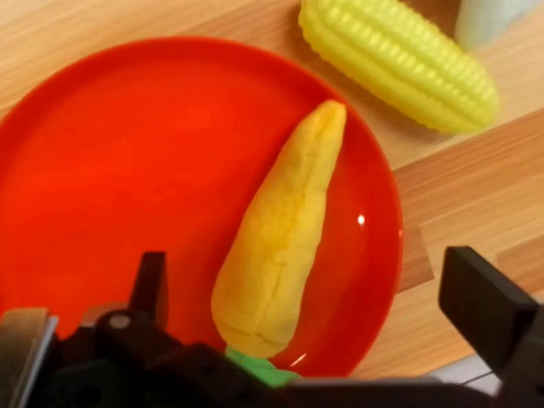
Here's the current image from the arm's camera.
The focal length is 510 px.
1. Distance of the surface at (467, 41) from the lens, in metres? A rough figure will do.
Around 0.21 metres.
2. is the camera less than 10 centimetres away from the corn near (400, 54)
No.
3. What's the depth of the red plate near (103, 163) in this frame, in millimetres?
Around 214 millimetres.
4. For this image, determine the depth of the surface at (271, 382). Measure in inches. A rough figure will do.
Around 9 inches.
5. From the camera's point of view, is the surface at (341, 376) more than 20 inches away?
No.
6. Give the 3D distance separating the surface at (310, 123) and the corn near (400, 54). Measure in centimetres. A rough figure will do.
Around 4 centimetres.
